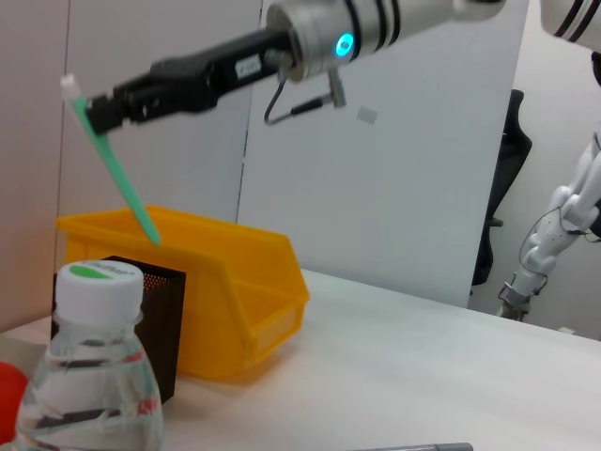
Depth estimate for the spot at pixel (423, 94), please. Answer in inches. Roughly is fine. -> 34
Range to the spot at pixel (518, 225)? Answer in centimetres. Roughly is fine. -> 254
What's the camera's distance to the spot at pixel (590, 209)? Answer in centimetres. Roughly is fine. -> 181
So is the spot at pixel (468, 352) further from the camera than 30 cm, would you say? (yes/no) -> Yes.
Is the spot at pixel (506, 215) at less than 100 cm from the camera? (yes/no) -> No.
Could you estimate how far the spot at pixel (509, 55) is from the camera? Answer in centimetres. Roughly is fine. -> 83
